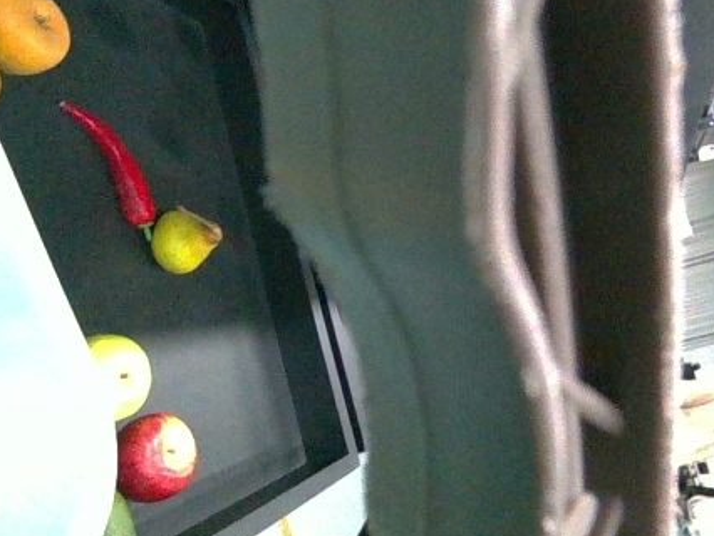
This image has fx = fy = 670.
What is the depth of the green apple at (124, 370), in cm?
60.0
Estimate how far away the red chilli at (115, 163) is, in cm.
67.0
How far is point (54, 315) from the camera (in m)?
0.211
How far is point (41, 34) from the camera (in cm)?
59.3
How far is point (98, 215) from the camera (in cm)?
67.7
